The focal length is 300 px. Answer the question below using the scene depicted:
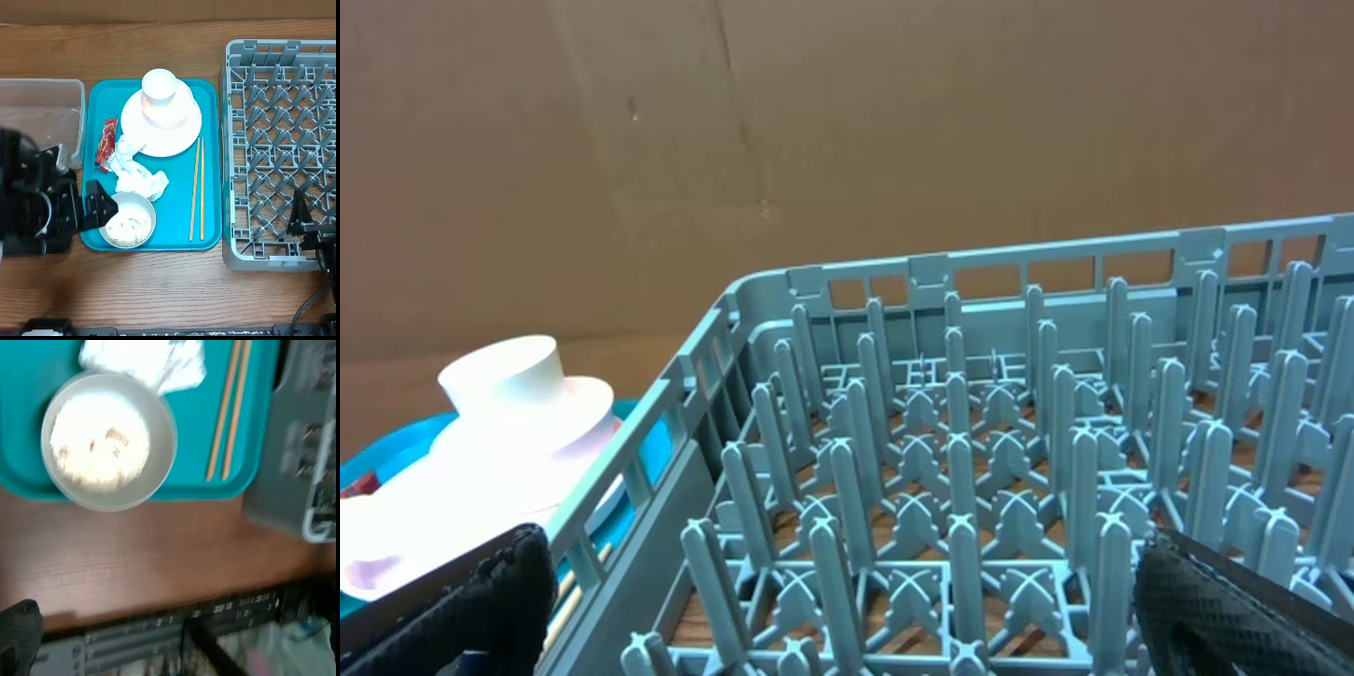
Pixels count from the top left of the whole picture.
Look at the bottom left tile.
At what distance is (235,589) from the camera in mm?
450

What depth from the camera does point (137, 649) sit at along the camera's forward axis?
380mm

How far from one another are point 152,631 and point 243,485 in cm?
21.9

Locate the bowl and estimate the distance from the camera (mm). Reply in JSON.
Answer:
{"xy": [108, 439], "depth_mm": 294}

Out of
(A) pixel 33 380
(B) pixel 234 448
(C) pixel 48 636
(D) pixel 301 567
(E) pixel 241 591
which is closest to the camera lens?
(A) pixel 33 380

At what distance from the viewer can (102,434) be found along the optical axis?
0.292 m

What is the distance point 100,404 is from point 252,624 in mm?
380

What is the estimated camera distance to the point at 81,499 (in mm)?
274

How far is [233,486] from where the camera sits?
38.6cm

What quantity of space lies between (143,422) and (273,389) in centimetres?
17.5

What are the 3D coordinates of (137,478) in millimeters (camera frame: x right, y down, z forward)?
(-31, -30, 317)

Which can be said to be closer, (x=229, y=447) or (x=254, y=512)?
(x=229, y=447)

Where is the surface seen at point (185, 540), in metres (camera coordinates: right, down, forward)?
(0.023, 0.041, 0.389)

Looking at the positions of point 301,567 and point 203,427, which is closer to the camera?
point 203,427

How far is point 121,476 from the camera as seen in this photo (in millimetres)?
311

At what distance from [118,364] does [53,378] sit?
0.062 meters

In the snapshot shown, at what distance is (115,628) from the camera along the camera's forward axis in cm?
35.9

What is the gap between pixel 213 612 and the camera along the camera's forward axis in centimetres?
42.1
